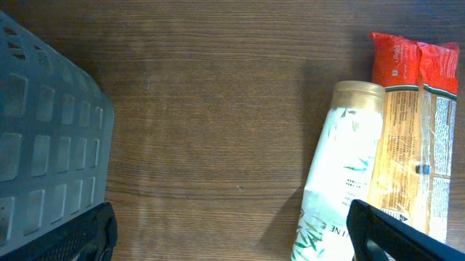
Question: How far to the left or right of where the gripper is pointing is the orange-ended cracker pack? Measure in millimeters. Format: JSON Count left as positive.
Answer: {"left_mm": -180}

Question: Distance the end effector must still advance to draw even with the grey basket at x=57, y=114? Measure in millimeters. Format: JSON
Answer: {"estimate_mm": 86}

Question: Across and up/down, how far is the grey basket from where the TCP is pointing? Measure in millimeters. Format: JSON Use signs: + is left and up.
Answer: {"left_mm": 127, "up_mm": 8}

Question: For alignment with the orange-ended cracker pack, how much vertical motion in the tool frame does the gripper need? Measure in millimeters. Format: JSON Count up as positive.
Answer: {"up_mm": 30}

